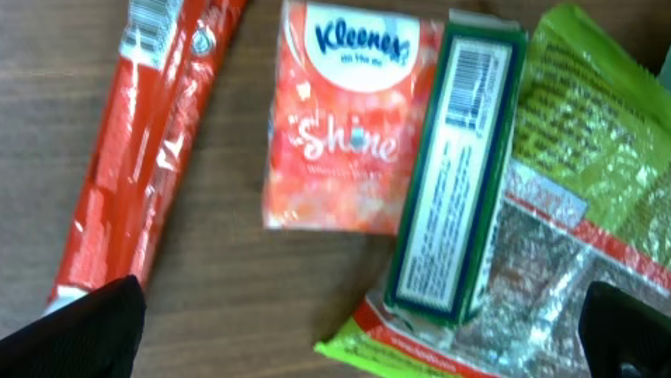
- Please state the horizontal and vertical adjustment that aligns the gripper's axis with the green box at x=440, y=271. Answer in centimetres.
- It's 2.4 centimetres right and 2.6 centimetres down in the gripper's frame.
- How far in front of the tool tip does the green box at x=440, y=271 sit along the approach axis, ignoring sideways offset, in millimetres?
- Around 40 millimetres forward.
